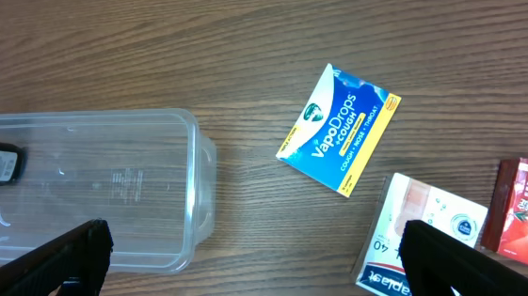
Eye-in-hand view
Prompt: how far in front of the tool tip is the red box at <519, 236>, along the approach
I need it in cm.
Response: Around 12.6 centimeters to go.

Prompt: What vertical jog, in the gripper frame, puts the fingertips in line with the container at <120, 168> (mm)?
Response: The TCP, moving up or down in the tool frame to center on the container at <120, 168>, needs to go 129 millimeters down.

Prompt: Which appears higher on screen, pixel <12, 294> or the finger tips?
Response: The finger tips are higher in the 2D image.

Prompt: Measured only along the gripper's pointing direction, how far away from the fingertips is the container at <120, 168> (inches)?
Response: 9.4 inches or so.

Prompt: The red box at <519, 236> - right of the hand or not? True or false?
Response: true

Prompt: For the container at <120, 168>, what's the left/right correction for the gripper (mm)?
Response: For the container at <120, 168>: 159 millimeters to the left.

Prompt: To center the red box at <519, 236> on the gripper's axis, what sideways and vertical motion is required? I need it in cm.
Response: In gripper coordinates, pointing the fingers straight at the red box at <519, 236> calls for a shift of 22.8 centimeters to the right and 12.2 centimeters down.

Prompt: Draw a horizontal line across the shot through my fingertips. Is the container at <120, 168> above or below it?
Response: In the shot, the container at <120, 168> is above the fingertips.

